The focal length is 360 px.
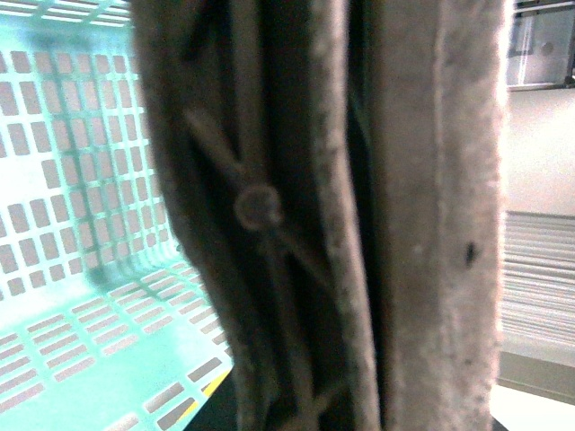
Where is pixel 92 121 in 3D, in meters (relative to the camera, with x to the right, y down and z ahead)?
(-0.144, -0.073, 0.264)

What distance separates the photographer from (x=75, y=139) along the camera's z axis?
25.8cm

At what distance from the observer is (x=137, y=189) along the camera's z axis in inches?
11.80

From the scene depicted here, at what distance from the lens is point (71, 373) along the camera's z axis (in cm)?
21.9

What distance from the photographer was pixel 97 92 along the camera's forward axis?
262 mm

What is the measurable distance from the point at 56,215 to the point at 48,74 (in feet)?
0.317

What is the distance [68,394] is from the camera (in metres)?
0.206

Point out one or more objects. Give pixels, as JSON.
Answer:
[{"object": "brown handle", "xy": [323, 216]}]

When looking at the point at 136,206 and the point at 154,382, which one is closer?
the point at 154,382

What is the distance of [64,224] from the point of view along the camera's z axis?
0.265 metres

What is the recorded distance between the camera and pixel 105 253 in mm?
291

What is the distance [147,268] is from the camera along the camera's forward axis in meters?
0.317

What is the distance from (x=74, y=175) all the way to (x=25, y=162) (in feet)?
0.100

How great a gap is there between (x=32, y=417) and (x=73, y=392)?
0.020 meters

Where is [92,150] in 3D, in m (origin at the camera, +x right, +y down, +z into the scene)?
(-0.146, -0.053, 0.268)

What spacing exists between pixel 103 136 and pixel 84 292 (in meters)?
0.124
